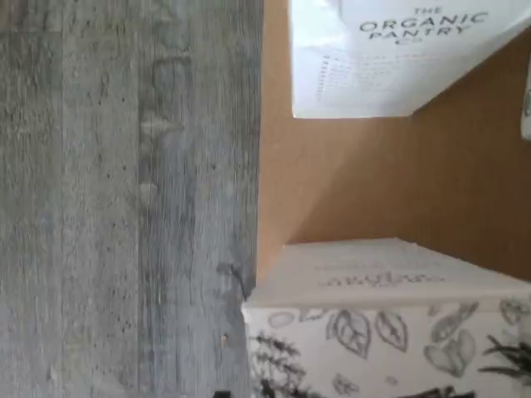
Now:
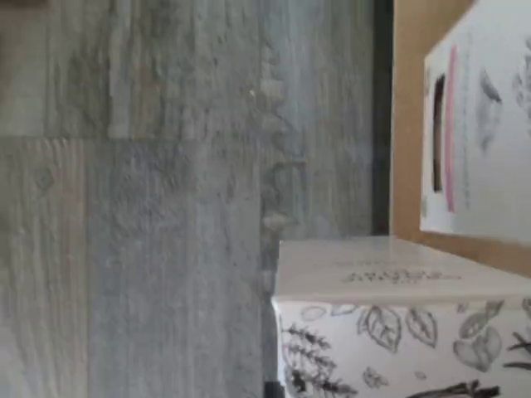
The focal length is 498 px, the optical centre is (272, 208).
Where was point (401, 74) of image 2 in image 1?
out of view
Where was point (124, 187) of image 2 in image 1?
out of view
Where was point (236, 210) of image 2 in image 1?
[110, 112]
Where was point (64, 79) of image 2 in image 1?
out of view
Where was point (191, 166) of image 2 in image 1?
[57, 61]
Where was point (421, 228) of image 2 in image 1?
[294, 110]
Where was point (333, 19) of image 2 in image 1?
out of view
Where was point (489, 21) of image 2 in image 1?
out of view
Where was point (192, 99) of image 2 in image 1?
out of view
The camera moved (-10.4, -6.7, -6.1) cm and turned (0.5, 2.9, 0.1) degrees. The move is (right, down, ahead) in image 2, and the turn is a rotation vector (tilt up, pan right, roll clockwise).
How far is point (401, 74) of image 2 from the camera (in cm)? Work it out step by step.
In image 1: out of view, so can't triangulate
Depth by eye ~ 35.0 cm
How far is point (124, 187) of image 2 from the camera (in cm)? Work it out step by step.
In image 1: out of view, so can't triangulate
Depth by eye ~ 41.4 cm
